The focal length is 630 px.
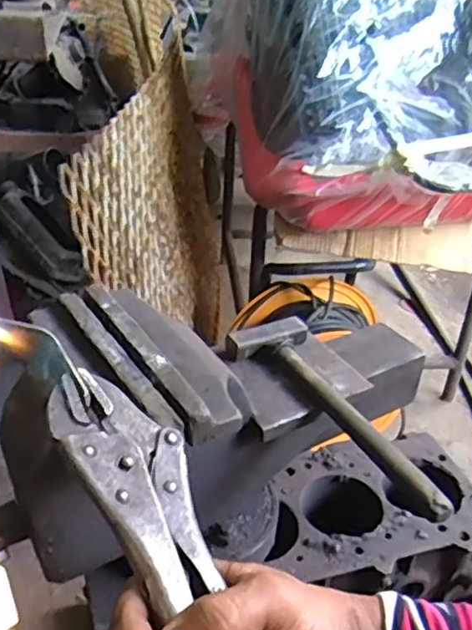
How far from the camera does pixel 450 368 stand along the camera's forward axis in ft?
4.435

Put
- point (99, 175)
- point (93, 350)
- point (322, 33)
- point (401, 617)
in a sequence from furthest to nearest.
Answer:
point (322, 33)
point (99, 175)
point (93, 350)
point (401, 617)

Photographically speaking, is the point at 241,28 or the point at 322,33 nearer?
the point at 322,33

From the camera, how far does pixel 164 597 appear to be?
0.933 feet

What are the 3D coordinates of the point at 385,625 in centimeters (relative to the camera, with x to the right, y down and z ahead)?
(7.5, 15.6, 30.6)

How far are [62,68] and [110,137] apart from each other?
96.7 cm

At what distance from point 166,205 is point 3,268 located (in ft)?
1.007

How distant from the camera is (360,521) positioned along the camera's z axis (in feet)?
2.181

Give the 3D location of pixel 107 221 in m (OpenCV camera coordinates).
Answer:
(-0.167, -0.120, 0.832)

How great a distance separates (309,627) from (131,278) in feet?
2.181

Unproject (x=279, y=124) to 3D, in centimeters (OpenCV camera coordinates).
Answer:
(6.8, -29.5, 99.3)

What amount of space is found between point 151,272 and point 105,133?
0.740 feet

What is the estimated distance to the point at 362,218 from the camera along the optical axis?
1.016 meters

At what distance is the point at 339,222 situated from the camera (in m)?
1.023

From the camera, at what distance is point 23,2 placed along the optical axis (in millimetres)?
1260

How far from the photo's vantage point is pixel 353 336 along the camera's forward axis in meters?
0.701

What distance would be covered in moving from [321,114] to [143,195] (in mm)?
286

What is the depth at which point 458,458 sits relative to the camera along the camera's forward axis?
121.0 cm

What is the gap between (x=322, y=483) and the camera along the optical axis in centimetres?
70.8

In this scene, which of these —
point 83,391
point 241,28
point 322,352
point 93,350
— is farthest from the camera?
point 241,28

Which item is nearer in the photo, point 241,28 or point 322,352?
point 322,352

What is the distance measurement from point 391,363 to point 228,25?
0.825m
